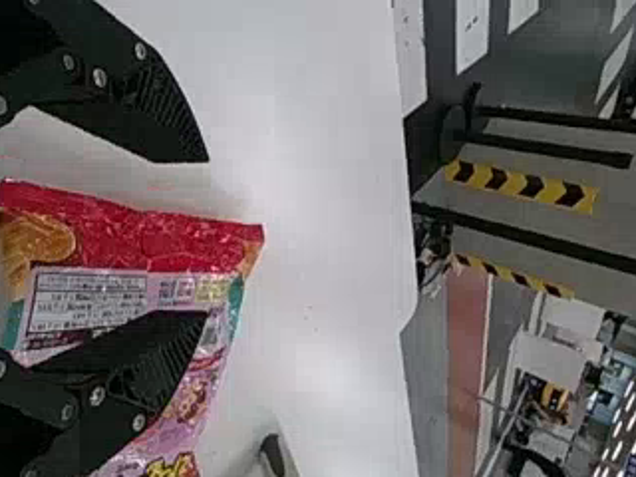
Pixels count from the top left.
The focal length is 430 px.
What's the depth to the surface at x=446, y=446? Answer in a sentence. The depth is 4.51 m.
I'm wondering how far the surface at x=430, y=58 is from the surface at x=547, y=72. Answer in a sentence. That's roughly 2.15 m.
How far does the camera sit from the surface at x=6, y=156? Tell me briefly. Close to 0.23 m.
